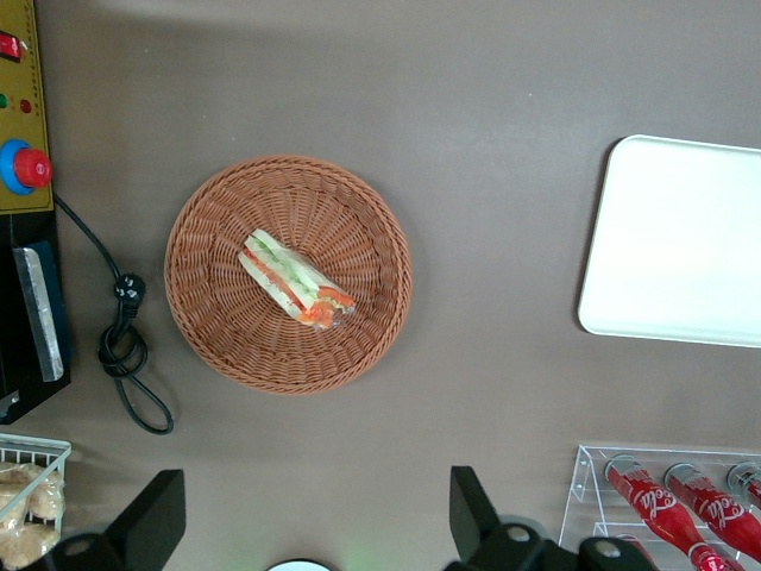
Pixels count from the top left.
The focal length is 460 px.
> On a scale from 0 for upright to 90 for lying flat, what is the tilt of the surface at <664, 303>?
89°
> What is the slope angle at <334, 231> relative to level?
5°
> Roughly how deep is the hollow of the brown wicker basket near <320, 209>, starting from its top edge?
45 mm
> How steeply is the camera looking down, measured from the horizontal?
80°
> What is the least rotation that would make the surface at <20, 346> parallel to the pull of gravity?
4°
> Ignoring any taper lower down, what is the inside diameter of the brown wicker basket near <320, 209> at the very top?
273 mm
